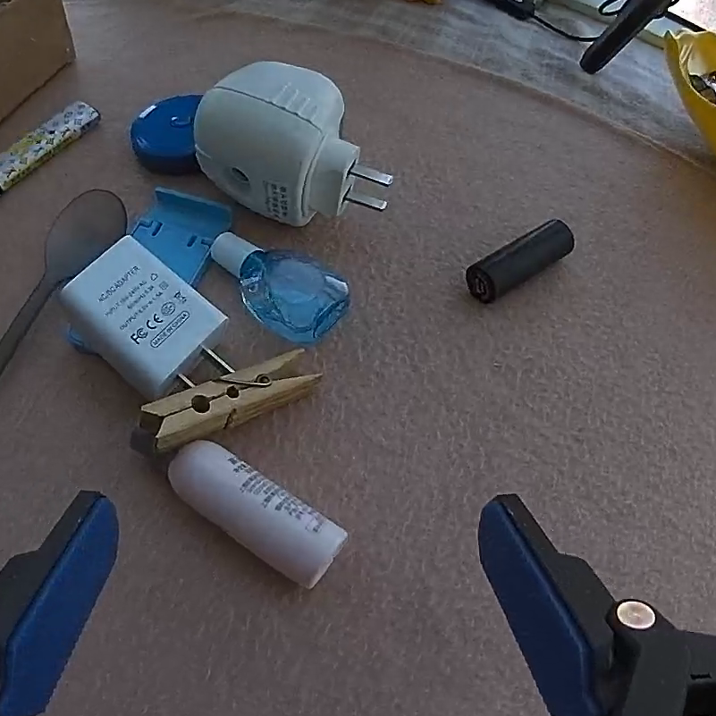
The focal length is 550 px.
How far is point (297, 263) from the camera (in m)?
0.194
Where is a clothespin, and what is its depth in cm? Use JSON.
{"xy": [226, 401], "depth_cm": 16.1}
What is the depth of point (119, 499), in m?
0.166
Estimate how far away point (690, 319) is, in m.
0.202
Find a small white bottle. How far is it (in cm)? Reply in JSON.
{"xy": [256, 510], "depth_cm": 14.6}
